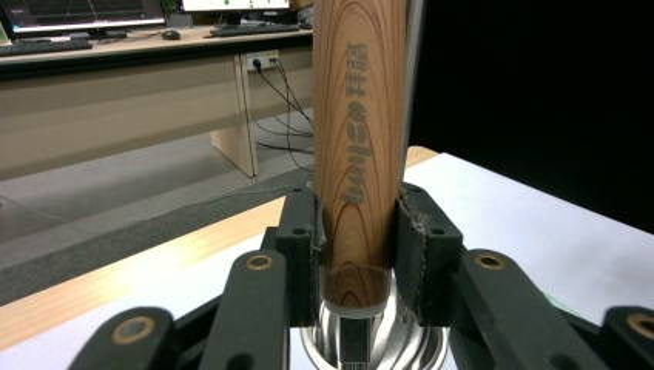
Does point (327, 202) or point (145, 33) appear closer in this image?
point (327, 202)

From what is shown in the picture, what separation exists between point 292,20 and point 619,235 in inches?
71.92

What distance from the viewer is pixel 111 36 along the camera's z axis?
4.853 ft

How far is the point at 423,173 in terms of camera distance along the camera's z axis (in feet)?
2.00

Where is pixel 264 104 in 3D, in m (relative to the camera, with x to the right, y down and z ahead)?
(-0.308, -0.408, 1.707)

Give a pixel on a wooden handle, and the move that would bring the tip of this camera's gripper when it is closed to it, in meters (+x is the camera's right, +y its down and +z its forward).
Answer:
(360, 145), offset (-0.001, -0.017, -0.025)

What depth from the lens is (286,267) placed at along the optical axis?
0.230 feet

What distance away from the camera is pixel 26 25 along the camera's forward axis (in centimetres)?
132.3

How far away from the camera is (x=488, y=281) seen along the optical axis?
6.4cm

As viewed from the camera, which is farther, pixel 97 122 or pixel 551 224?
pixel 97 122

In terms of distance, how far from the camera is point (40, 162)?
1.25m

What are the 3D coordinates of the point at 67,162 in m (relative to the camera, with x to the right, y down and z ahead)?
(-1.013, -0.083, 1.300)

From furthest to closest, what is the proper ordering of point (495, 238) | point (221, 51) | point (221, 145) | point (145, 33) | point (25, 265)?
point (221, 145), point (145, 33), point (25, 265), point (221, 51), point (495, 238)

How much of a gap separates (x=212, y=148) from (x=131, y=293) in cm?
194.5

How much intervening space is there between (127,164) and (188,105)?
827 millimetres

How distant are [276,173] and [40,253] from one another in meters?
1.09

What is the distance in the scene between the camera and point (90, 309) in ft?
1.20

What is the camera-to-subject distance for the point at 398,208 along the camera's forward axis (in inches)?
3.70
